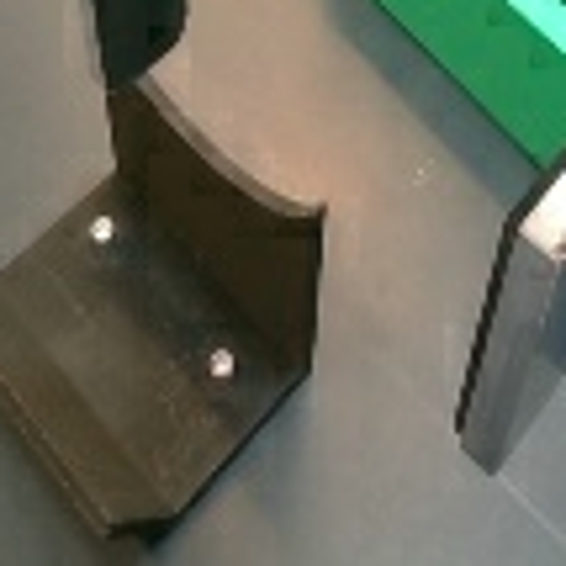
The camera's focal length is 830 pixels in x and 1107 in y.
point (283, 267) depth from viewpoint: 31 centimetres.
point (2, 113) depth estimate: 41 centimetres.
line length point (362, 320) to point (235, 81): 13 centimetres.
farther target (point (446, 526), point (235, 81)): Point (235, 81).
lens-to-point (39, 150) distance: 40 centimetres.
point (362, 320) depth estimate: 36 centimetres.
line length point (446, 526) to point (283, 267): 10 centimetres.
lens-to-point (362, 431) distance: 33 centimetres.
